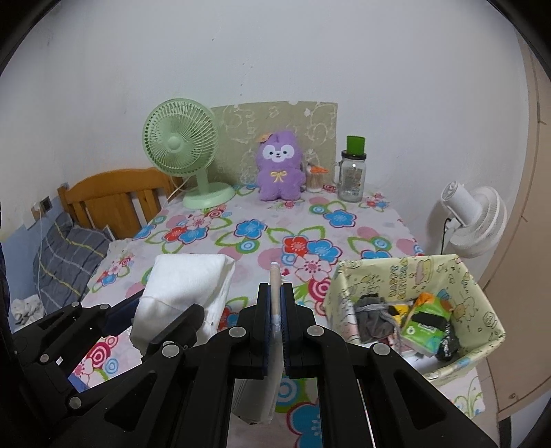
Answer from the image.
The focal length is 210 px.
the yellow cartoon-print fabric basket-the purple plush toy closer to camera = the yellow cartoon-print fabric basket
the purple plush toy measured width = 12.3 cm
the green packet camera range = 17.4 cm
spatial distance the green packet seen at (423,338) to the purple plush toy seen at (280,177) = 50.5 cm
